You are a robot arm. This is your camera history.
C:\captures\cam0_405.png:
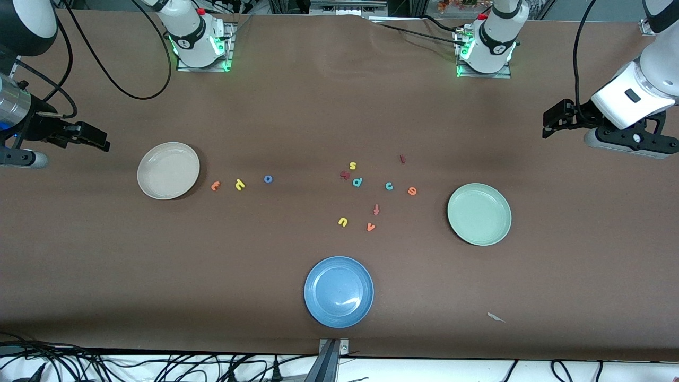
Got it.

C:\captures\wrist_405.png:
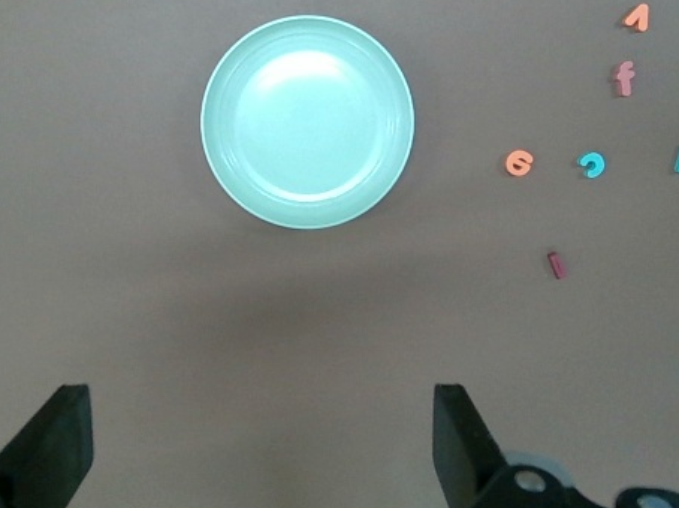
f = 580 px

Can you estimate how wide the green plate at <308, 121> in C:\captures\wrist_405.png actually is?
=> Close to 0.198 meters.
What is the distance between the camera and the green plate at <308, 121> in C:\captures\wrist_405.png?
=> Looks like 0.556 meters.
